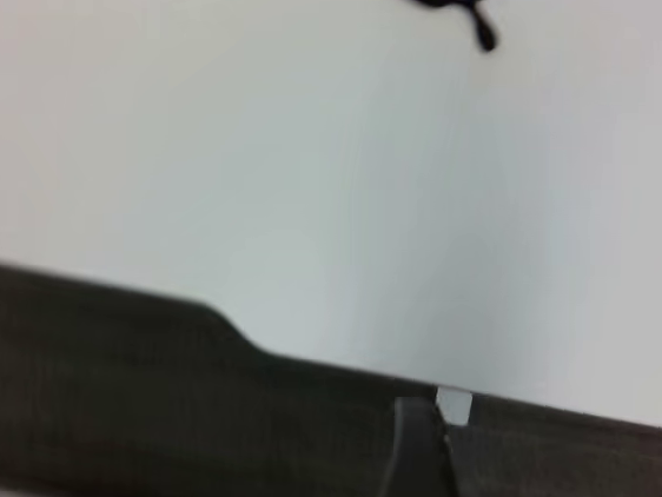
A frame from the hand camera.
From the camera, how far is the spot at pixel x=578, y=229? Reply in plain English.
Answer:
Its depth is about 51.4 centimetres.
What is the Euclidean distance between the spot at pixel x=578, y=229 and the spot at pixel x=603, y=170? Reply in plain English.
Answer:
Around 4.8 centimetres, point to point.
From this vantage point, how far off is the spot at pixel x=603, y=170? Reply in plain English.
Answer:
Close to 52.3 centimetres.
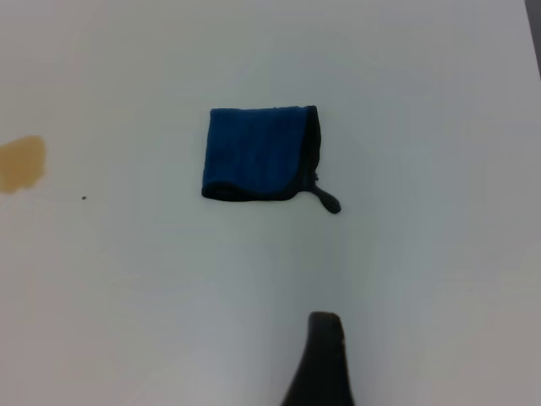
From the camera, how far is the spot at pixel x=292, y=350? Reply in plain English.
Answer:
Its depth is about 49.6 centimetres.
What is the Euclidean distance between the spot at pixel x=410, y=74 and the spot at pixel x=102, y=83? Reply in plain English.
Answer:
Around 36.2 centimetres, point to point.
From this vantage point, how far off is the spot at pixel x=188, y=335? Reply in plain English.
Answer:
Close to 49.8 centimetres.
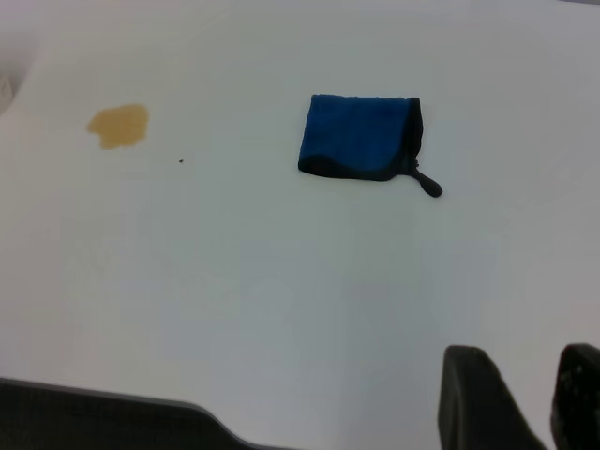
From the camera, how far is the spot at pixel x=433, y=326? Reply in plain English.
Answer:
Its depth is about 50.2 centimetres.
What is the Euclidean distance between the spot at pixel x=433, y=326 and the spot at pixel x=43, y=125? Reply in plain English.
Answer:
Around 45.7 centimetres, point to point.
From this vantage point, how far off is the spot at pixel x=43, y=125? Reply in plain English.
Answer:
Close to 62.3 centimetres.
